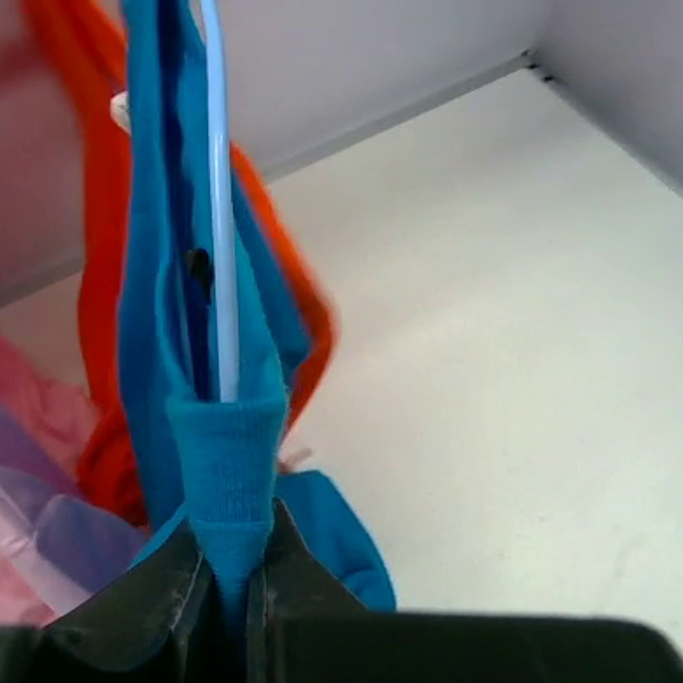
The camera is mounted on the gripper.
- tool tip to the orange garment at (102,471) along axis (centimetres): 24.6
- required lateral move for the orange garment: left
